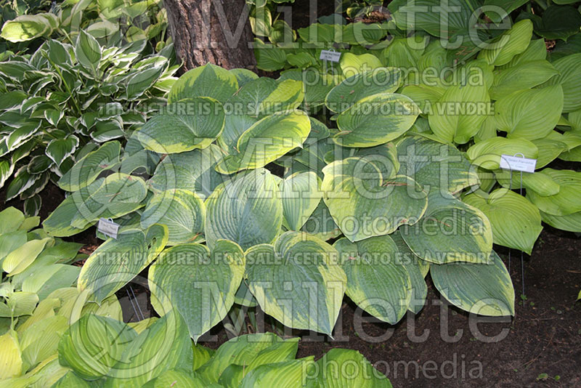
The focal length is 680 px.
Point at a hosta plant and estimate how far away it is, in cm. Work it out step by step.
Location: (283, 213)
Opposite edges: (62, 184), (490, 224)
Apparent size = √((490 − 62)² + (224 − 184)²) = 430 px
True size ≈ 91.5 cm
Depth = focal length × true size / apparent size = 680 × 91.5 / 430 = 144.7 cm
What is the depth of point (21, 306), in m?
1.506
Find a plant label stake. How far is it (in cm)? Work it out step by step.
Location: (521, 167)
Opposite edges: (516, 152), (522, 295)
Apparent size = √((522 − 516)² + (295 − 152)²) = 143 px
True size ≈ 31.1 cm
Depth = focal length × true size / apparent size = 680 × 31.1 / 143 = 147.9 cm
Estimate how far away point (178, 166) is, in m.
1.584
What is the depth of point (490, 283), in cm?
142.5
